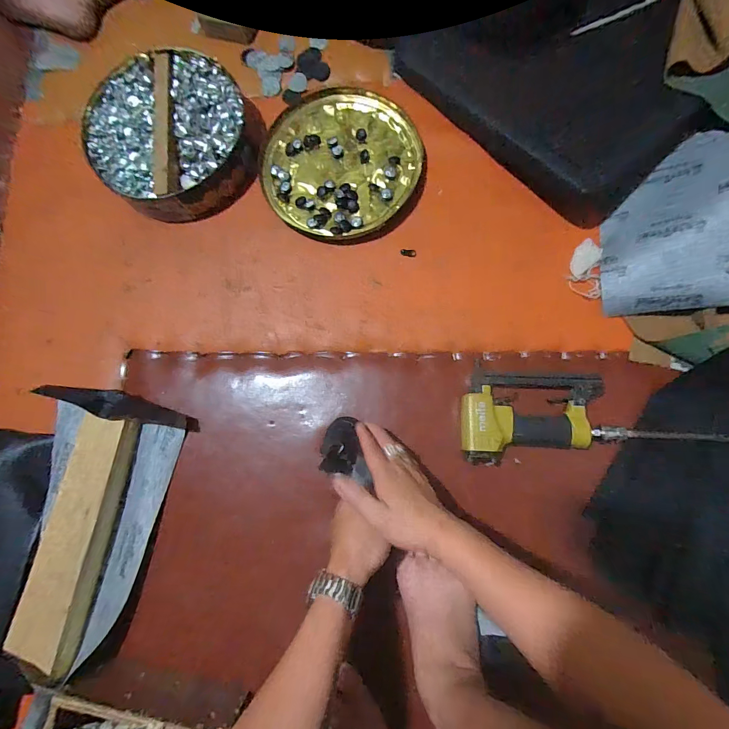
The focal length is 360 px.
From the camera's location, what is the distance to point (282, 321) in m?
0.562

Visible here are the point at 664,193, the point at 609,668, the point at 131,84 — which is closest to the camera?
the point at 609,668

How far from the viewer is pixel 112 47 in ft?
2.074

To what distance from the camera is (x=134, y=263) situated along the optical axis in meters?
0.609

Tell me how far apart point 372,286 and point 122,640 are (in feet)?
1.987

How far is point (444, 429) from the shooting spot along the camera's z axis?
55.1 centimetres

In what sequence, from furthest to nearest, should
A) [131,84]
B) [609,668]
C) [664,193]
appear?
[131,84]
[664,193]
[609,668]

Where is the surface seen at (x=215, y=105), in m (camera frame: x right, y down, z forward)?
(-0.236, -0.410, 0.570)

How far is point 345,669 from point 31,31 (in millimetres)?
1105

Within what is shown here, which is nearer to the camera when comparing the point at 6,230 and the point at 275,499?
the point at 275,499

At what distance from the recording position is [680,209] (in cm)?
49.4

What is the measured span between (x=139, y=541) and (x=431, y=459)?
435 mm

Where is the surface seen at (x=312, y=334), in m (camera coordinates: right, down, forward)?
(-0.082, -0.047, 0.564)

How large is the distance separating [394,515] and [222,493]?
29.2 cm

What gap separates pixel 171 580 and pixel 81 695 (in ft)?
0.474

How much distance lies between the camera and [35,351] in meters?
0.625

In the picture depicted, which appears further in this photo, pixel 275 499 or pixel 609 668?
pixel 275 499

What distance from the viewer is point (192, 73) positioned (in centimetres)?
57.2

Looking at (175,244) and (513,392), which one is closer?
(513,392)

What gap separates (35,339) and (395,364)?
0.627 meters

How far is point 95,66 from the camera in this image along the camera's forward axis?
2.074 feet

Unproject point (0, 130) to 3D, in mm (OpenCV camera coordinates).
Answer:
(-667, -428, 658)

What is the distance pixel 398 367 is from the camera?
559 mm
